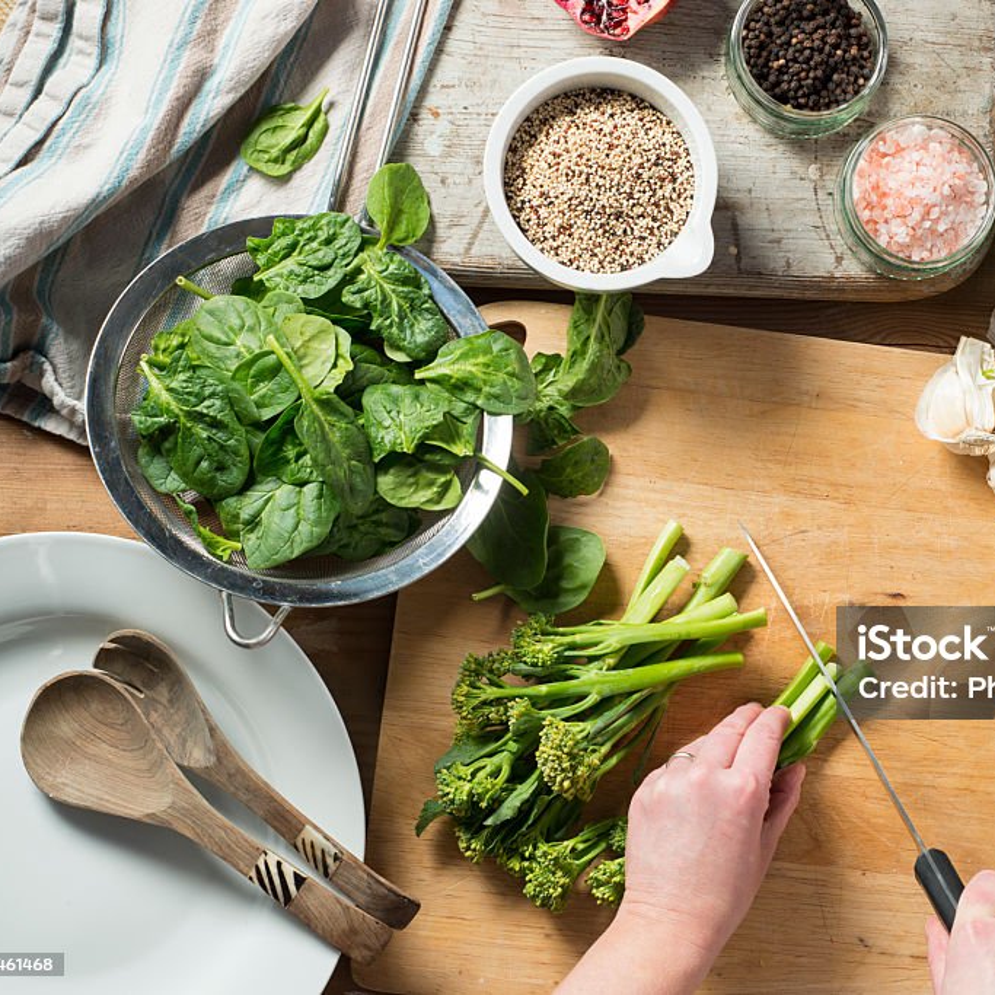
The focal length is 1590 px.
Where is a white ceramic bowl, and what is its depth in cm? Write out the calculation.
Location: (660, 98)
Edge pixels: (531, 76), (692, 273)
Size in the image = √((692 − 531)² + (273 − 76)²) = 254 px
Physical size ≈ 12.9 cm
Distance from the camera = focal length × physical size ÷ size in the image = 1590 × 12.9 ÷ 254 = 80.8 cm
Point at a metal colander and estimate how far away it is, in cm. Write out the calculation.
Location: (166, 516)
Edge pixels: (107, 322), (426, 573)
Size in the image = √((426 − 107)² + (573 − 322)²) = 406 px
Physical size ≈ 19.8 cm
Distance from the camera = focal length × physical size ÷ size in the image = 1590 × 19.8 ÷ 406 = 77.5 cm
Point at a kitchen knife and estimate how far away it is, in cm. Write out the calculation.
Location: (930, 857)
Edge pixels: (739, 522), (953, 922)
Size in the image = √((953 − 739)² + (922 − 522)²) = 454 px
Physical size ≈ 23.3 cm
Distance from the camera = focal length × physical size ÷ size in the image = 1590 × 23.3 ÷ 454 = 81.6 cm
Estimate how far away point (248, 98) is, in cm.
85.0
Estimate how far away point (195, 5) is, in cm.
83.1
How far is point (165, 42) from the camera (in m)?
0.827
